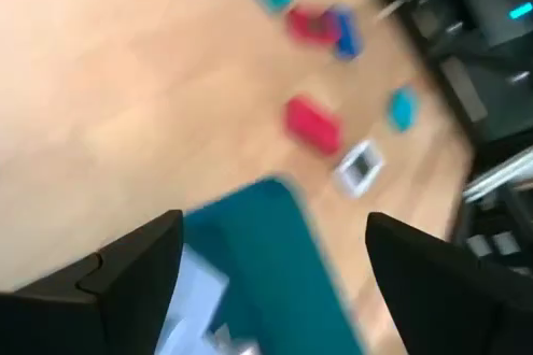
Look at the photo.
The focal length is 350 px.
Moving the blue block @ x=349, y=44 the least distance sideways to touch a side border, which border, right or left, would it touch?
A: right
B: left
-> A
With x growing to the right, is centre_x minus the blue block @ x=349, y=44's x greater than zero?
A: no
B: yes
-> A
